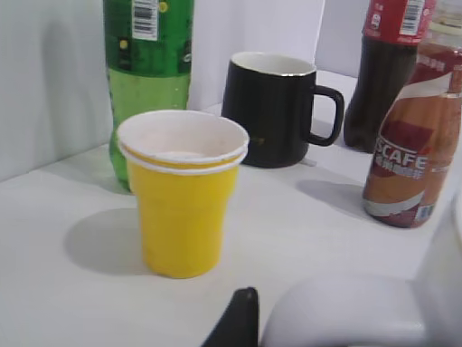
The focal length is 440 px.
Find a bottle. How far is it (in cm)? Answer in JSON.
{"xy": [416, 145], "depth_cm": 30.4}
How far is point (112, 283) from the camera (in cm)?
25.7
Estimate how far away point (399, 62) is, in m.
0.427
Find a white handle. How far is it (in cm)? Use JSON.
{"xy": [325, 314], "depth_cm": 7.8}
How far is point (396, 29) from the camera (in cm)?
41.1
